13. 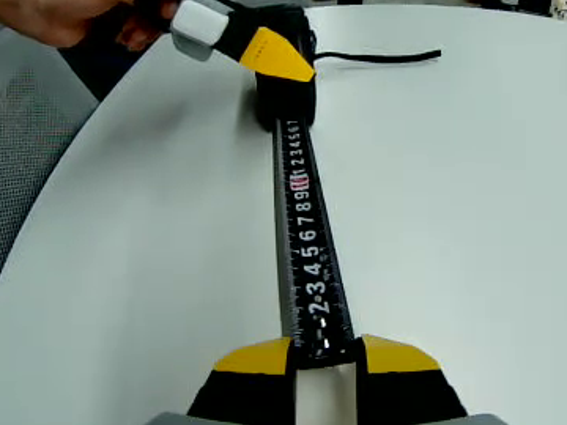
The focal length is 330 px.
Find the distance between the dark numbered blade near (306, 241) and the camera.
6.2 in from the camera.
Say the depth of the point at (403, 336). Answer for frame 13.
About 5.2 in.
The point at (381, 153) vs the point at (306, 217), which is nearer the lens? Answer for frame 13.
The nearer one is the point at (306, 217).
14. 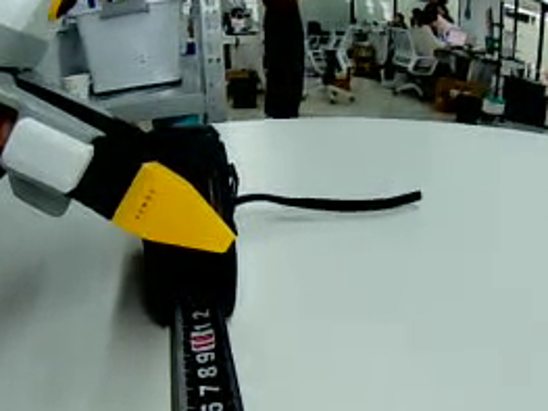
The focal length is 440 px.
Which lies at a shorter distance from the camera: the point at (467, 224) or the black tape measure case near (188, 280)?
The black tape measure case near (188, 280) is closer to the camera.
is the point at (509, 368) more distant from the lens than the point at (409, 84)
No
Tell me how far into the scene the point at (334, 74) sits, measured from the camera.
The depth is 175.4 in.
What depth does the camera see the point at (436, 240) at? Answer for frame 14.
Looks like 11.5 in.
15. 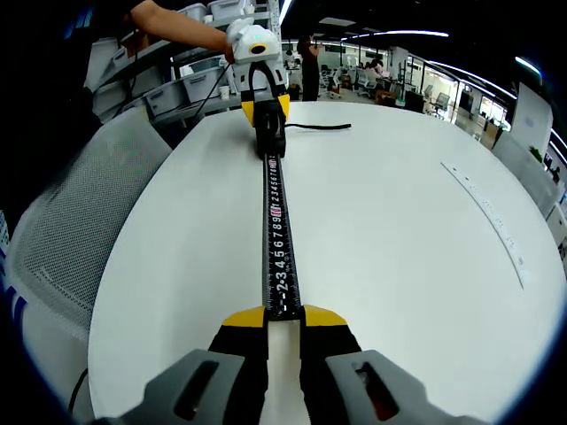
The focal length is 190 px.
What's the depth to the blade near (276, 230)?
6.8 in or so.
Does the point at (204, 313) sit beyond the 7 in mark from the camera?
No
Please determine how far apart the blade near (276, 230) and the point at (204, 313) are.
About 3.9 in, straight-line.
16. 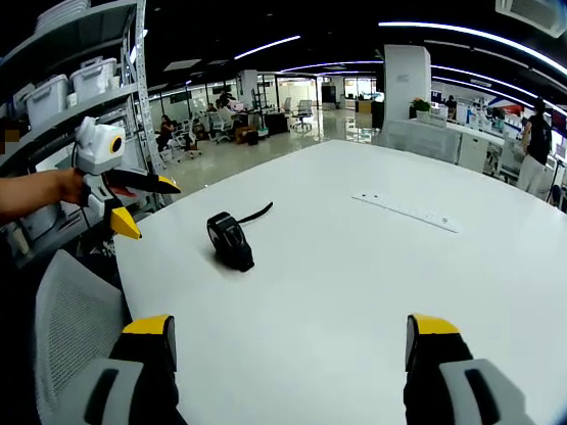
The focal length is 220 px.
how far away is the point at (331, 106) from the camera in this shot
Depth: 210.3 in.
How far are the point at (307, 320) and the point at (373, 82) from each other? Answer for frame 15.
Straight line: 209.1 in.
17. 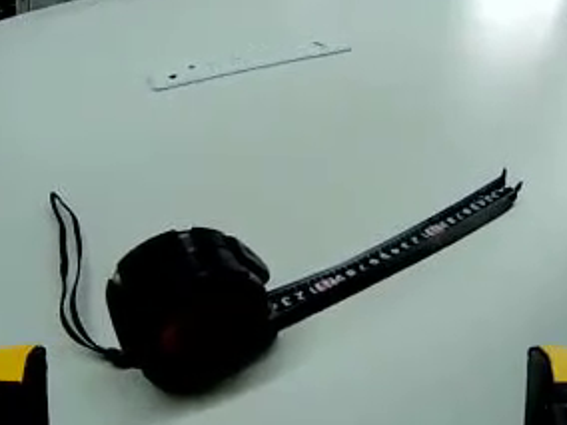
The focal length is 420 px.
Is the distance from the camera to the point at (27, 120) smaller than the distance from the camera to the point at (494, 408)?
No
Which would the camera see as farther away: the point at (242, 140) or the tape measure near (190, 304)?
It's the point at (242, 140).
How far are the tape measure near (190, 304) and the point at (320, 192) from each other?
Roughly 7.6 in.
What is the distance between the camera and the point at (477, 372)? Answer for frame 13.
Its depth is about 4.5 in.
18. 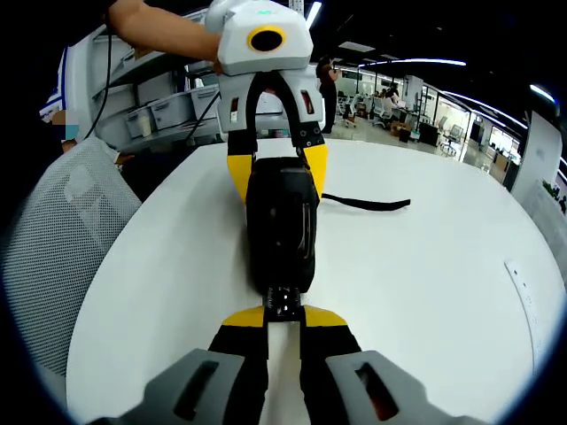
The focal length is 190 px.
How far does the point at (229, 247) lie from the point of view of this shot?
About 7.0 in from the camera.
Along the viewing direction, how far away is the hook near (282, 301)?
4.6 in from the camera.
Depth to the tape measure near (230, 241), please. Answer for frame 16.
Close to 13.7 in.
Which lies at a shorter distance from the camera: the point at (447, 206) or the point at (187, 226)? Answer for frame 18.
The point at (187, 226), I think.
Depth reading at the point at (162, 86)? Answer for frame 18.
Around 57.9 in.
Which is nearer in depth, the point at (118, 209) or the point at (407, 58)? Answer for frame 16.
I'd say the point at (118, 209).
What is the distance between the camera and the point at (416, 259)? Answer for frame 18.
The point at (416, 259) sits about 6.2 in away.
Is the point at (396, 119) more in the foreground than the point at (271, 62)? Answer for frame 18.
No
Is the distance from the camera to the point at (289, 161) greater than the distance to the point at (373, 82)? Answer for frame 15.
No
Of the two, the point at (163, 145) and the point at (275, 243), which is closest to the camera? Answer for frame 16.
The point at (275, 243) is the nearer one.
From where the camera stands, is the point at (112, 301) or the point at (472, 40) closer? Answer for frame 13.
The point at (112, 301) is in front.
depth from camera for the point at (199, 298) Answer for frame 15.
5.4 in.
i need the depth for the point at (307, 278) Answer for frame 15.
About 5.8 in from the camera.
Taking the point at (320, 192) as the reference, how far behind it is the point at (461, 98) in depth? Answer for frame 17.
Just about 5.4 in.
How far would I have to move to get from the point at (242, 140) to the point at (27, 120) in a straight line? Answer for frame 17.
Somewhere around 10.8 in.
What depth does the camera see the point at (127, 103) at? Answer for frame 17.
I'd say 18.2 in.
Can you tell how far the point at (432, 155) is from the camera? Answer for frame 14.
It's about 18.7 in away.
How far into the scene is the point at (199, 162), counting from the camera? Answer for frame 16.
It's roughly 147.6 in from the lens.
